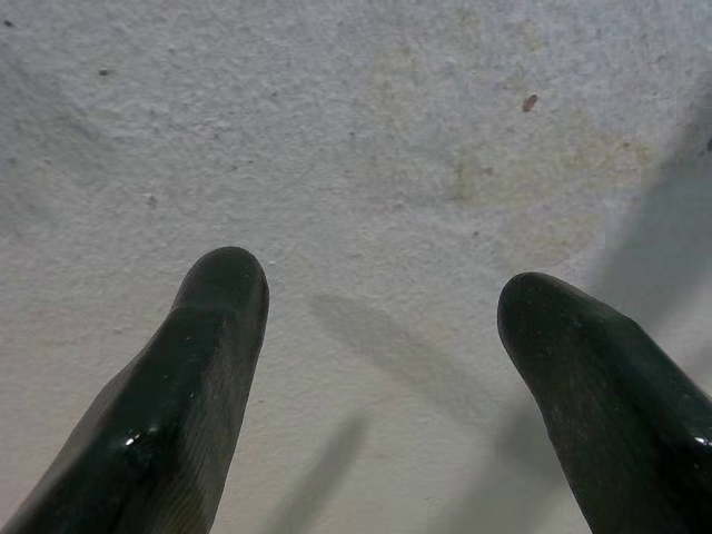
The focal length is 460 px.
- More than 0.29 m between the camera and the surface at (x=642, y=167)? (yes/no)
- No.
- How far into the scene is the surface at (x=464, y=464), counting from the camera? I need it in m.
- 0.228 m.
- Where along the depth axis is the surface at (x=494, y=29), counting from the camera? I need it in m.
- 0.103 m.
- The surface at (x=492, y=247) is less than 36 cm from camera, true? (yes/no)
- Yes.
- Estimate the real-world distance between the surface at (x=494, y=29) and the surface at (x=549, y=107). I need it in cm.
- 2.7 cm.
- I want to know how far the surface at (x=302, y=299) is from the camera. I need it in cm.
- 14.1 cm.
